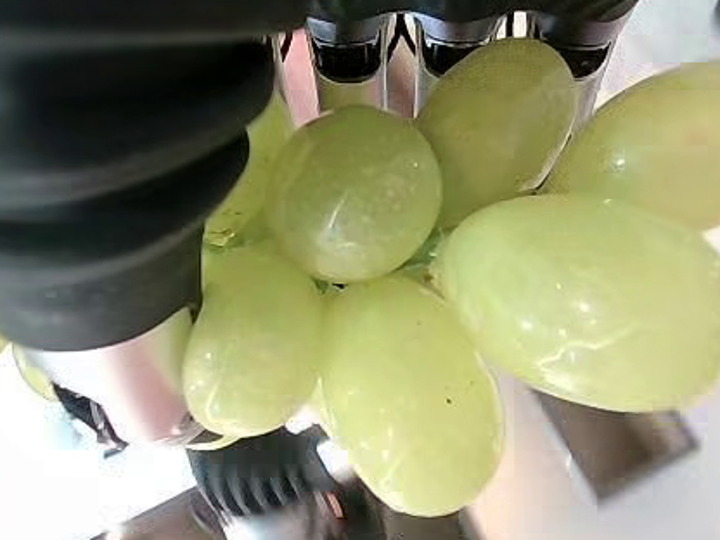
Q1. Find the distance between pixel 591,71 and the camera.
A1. 10.4 centimeters

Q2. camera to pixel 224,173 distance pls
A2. 6.4 centimeters

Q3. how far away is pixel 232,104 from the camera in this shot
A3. 5.8 centimeters

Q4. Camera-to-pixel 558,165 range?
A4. 9.7 centimeters

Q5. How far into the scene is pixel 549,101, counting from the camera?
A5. 9.7 centimeters

